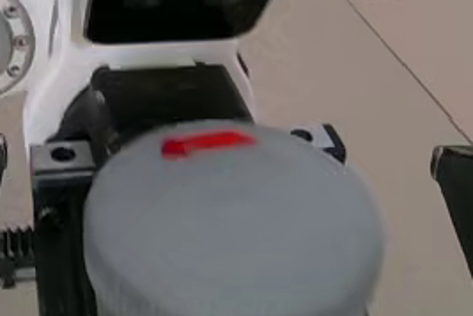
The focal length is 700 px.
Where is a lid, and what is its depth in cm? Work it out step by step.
Pixel: (232, 231)
Edges: (85, 241), (381, 241)
Size in pixels = 381 - 85 = 296 px
Actual size ≈ 4.2 cm
Distance from the camera = focal length * actual size / size in pixels = 700 * 4.2 / 296 = 9.9 cm
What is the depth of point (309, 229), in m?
0.10
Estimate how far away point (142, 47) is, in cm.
16.2
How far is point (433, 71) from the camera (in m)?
0.52
